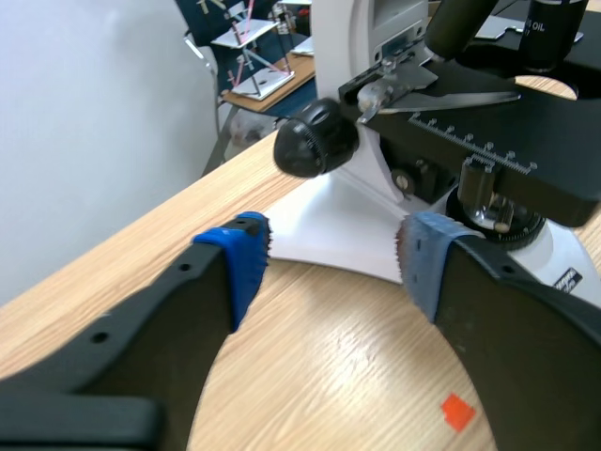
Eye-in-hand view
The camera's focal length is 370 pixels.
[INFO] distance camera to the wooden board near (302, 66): 124.6 centimetres
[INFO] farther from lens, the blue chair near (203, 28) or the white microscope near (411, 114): the blue chair
